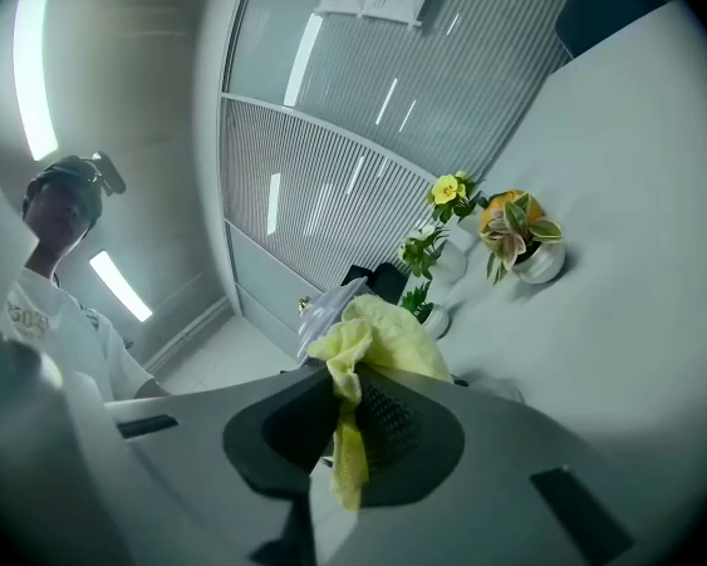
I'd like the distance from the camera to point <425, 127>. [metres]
Maybe 0.583 metres.

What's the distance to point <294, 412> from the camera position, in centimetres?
The camera is 6.3 centimetres from point <294, 412>.

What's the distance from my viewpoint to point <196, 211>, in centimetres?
I'd estimate 181.5 centimetres.

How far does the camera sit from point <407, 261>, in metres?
About 0.389 metres from the camera.

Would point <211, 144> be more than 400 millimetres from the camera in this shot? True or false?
true

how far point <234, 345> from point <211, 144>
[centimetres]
~306.4 centimetres

